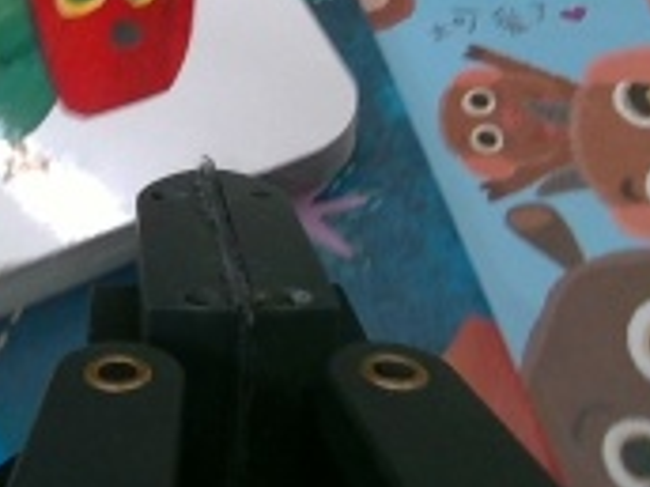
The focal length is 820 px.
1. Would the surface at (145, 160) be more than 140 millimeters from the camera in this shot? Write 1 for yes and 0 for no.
0
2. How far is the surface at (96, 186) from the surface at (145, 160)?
roughly 7 millimeters
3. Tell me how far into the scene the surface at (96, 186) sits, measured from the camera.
roughly 94 millimeters
